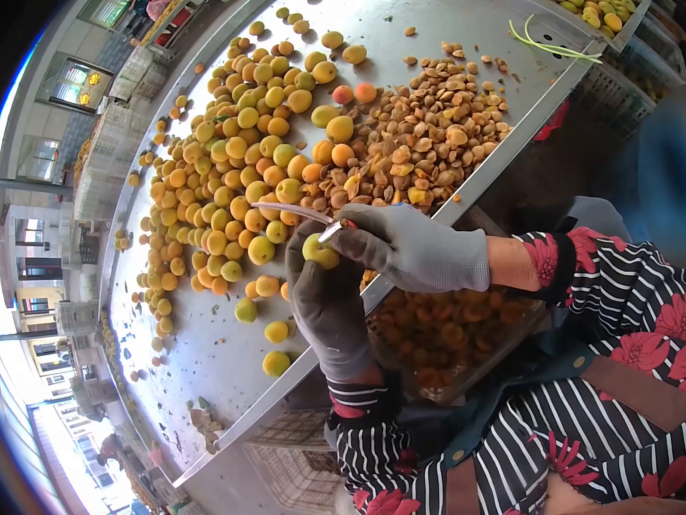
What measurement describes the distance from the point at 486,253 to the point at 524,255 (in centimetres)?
3.8

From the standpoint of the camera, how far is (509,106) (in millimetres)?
307

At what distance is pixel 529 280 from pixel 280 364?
1.276 ft

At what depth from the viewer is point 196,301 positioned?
59.5cm

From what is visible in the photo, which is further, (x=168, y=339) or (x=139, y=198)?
(x=139, y=198)

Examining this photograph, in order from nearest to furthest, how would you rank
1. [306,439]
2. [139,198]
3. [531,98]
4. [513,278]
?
[513,278] < [531,98] < [306,439] < [139,198]

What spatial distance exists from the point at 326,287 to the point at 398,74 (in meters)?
0.41

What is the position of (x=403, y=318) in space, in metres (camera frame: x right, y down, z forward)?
(0.129, 0.132, 0.550)

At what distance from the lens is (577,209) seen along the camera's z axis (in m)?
0.25

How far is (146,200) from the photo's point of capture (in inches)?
31.48

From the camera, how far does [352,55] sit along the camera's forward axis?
40.1 centimetres

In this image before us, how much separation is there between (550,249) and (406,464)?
0.994 ft

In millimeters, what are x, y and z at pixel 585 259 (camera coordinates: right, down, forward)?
(217, 0, 164)

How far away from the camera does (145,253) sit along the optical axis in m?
0.80

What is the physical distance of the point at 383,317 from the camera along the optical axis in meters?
0.58

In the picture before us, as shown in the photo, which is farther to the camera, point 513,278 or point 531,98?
point 531,98

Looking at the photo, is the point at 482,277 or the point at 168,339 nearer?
the point at 482,277

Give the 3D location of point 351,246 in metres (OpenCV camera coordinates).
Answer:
(0.007, -0.009, 0.211)

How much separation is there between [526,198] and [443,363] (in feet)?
1.75

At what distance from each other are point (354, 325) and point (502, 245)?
0.17m

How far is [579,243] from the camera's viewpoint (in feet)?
0.57

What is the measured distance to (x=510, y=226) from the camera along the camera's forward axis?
669mm

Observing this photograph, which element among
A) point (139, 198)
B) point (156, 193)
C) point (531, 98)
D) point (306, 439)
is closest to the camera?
point (531, 98)
